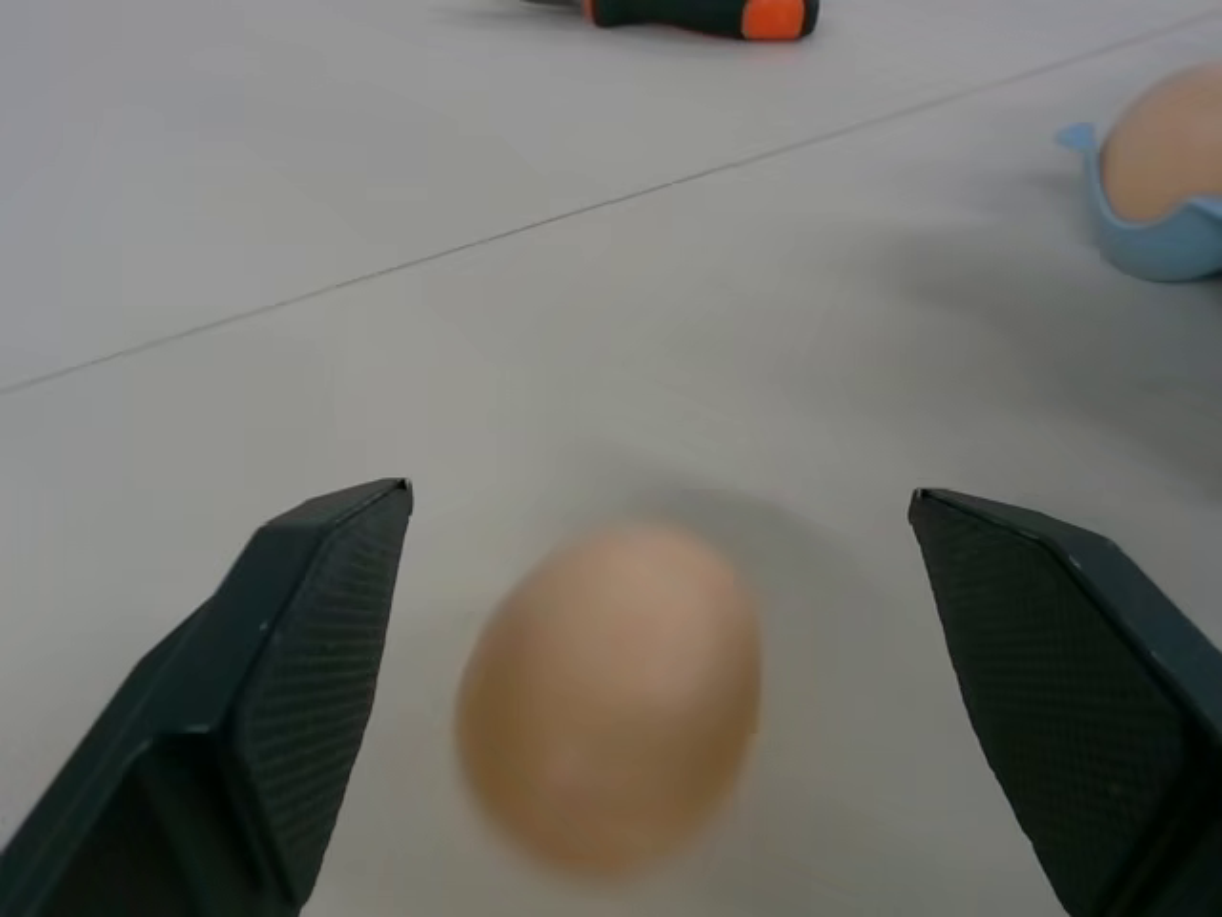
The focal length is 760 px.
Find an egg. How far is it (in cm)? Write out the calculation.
Location: (1159, 163)
Edges: (1161, 83), (1161, 216)
Span in the image = 216 − 83 = 133 px
Actual span ≈ 3.3 cm
Distance = focal length × actual span / span in the image = 760 × 3.3 / 133 = 18.9 cm
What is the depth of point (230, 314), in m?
0.200
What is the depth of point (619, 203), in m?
0.229
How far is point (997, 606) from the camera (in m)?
0.080
